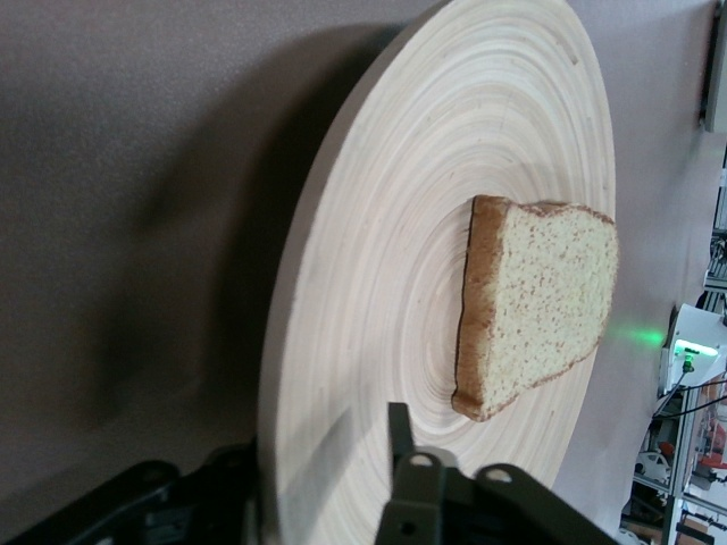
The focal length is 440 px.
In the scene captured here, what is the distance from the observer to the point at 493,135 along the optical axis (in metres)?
0.209

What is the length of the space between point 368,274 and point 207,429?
0.076 meters

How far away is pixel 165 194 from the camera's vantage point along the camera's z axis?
125mm

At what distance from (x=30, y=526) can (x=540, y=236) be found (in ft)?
0.761

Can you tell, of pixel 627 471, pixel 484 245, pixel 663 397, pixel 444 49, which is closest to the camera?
pixel 444 49

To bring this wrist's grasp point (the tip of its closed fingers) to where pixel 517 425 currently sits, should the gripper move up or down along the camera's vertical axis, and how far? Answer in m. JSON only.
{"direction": "down", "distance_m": 0.034}

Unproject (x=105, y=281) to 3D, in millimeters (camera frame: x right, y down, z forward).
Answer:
(-70, 1, 117)

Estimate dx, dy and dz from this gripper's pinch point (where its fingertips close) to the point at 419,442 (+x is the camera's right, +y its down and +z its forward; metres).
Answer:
(0.037, 0.020, 0.055)

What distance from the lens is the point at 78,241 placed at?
0.111 m

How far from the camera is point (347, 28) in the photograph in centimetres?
16.5

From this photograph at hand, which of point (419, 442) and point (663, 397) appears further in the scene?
point (663, 397)

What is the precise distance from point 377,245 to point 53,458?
113 millimetres

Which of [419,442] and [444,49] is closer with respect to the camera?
[444,49]

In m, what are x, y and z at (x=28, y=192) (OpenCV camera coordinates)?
(-0.079, -0.020, 0.102)

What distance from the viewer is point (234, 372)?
151 mm

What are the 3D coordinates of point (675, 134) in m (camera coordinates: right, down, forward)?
(0.494, -0.229, 0.699)

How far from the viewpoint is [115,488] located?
107mm

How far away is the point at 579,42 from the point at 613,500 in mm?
836

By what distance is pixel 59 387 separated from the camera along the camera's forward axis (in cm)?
11.2

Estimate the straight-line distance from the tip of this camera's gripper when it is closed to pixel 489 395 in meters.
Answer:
0.099

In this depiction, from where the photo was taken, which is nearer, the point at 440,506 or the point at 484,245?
the point at 440,506

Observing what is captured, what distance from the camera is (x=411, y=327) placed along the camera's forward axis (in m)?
0.198

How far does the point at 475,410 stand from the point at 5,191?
21.1 cm

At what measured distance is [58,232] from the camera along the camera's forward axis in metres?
0.107

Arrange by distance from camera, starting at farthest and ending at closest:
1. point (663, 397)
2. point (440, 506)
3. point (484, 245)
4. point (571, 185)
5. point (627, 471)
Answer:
point (663, 397) → point (627, 471) → point (571, 185) → point (484, 245) → point (440, 506)

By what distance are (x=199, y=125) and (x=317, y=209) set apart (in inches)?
2.02

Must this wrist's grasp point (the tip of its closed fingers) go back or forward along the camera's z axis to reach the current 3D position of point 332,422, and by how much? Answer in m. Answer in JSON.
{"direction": "back", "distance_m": 0.021}
